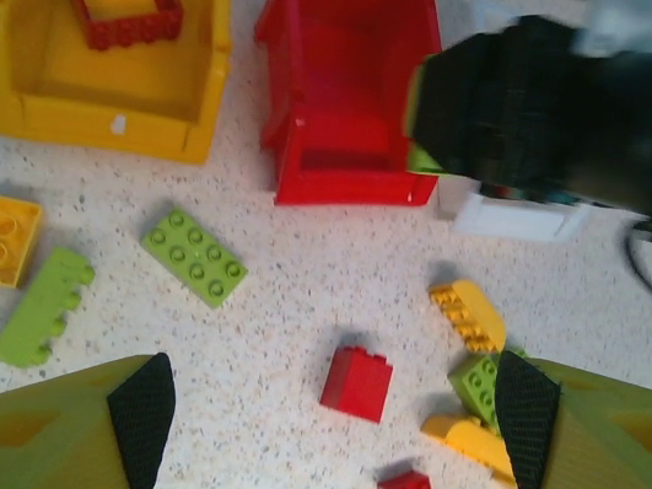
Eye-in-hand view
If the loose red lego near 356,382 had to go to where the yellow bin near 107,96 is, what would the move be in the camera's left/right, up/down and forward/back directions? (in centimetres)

Left 16.8cm / up 18.9cm / forward 1.4cm.

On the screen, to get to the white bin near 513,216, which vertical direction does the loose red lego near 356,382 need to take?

Up.

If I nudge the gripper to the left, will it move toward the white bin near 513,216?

No.

